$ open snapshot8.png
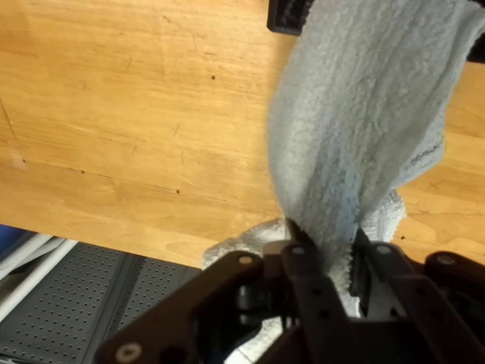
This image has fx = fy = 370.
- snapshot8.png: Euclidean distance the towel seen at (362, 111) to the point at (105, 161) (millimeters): 417
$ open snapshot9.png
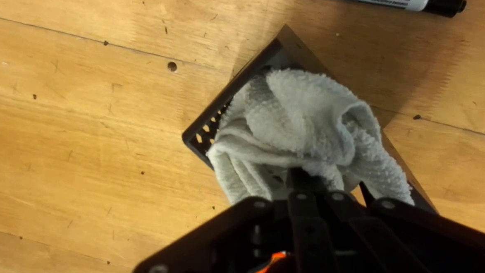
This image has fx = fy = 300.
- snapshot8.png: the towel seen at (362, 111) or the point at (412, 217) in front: towel seen at (362, 111)
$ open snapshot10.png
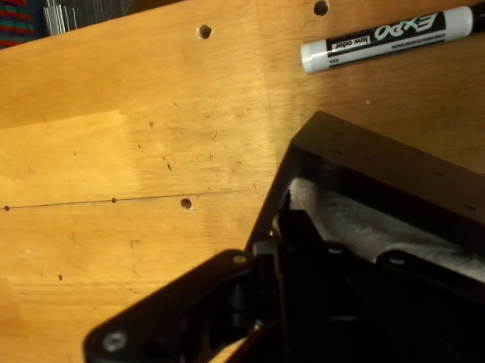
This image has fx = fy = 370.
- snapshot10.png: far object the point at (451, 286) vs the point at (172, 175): point at (172, 175)
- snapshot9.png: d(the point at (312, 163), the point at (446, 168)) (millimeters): 217
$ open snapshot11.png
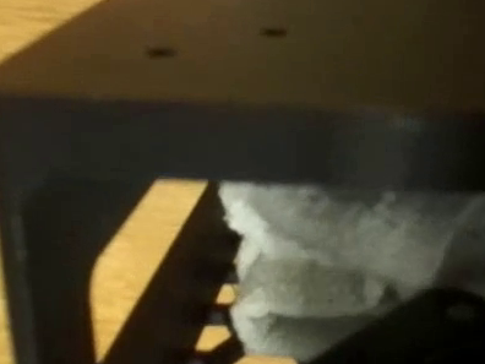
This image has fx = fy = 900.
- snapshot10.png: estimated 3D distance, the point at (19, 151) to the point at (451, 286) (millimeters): 356
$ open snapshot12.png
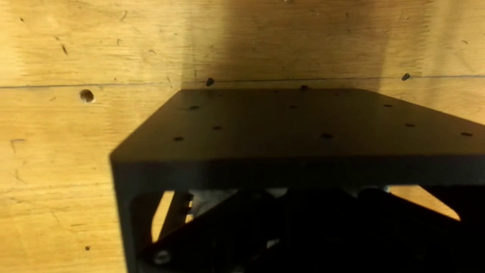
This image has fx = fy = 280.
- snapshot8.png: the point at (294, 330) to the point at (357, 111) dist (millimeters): 85
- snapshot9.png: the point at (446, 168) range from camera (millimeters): 292
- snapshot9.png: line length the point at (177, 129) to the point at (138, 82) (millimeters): 62
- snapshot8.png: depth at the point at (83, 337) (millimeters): 1018
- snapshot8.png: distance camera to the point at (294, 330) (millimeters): 90
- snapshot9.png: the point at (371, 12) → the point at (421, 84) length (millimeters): 78
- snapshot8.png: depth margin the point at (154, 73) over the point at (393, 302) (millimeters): 300
